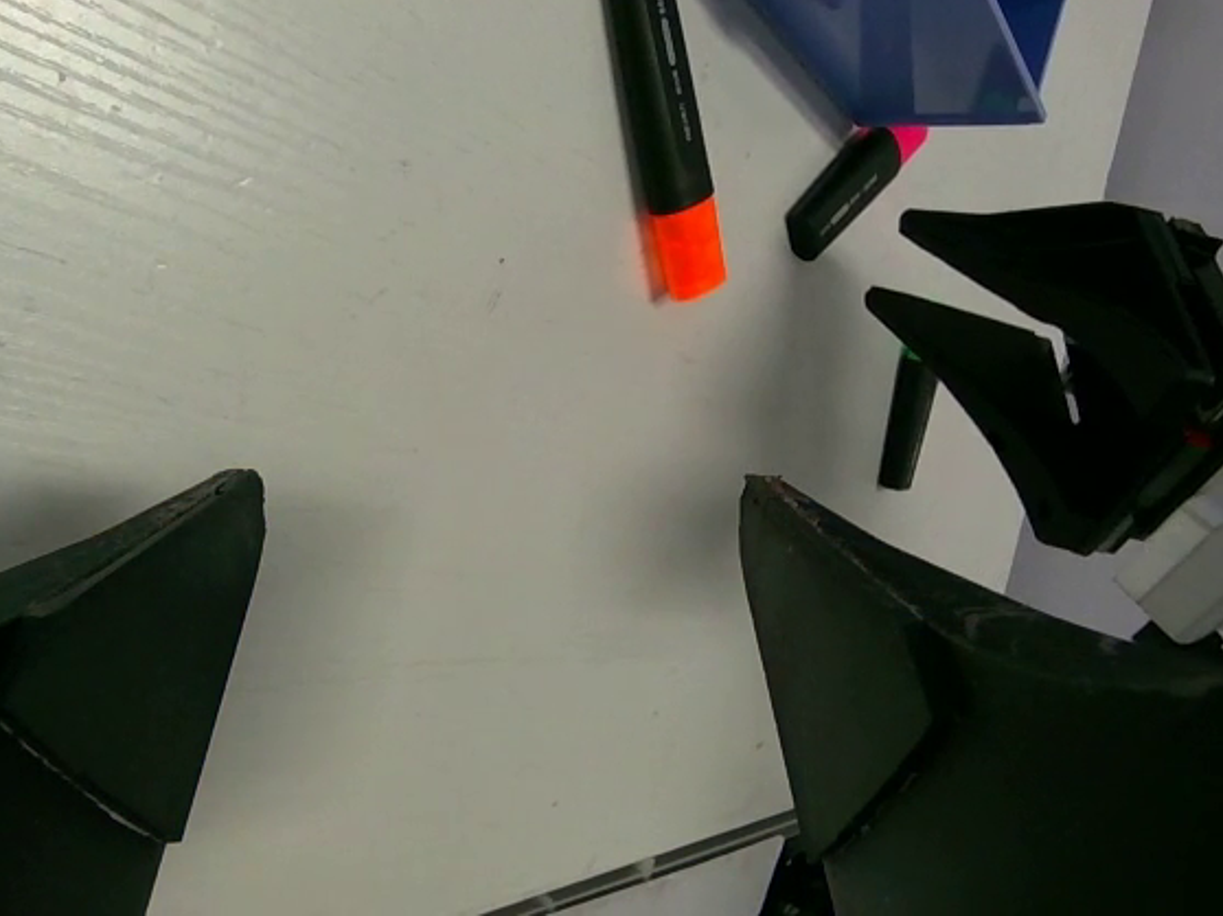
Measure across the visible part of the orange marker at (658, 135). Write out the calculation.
True span ~ 2.2 cm
Endpoints: (632, 141), (699, 128)
Apparent span = sqrt((699 - 632)**2 + (141 - 128)**2) = 68 px
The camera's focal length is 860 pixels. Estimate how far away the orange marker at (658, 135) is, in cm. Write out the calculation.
Distance = focal length * true span / apparent span = 860 * 2.2 / 68 = 27.8 cm
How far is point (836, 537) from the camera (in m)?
0.11
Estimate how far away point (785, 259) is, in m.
0.36
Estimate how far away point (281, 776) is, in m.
0.23
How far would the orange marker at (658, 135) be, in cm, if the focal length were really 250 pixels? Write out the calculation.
Distance = focal length * true span / apparent span = 250 * 2.2 / 68 = 8.1 cm
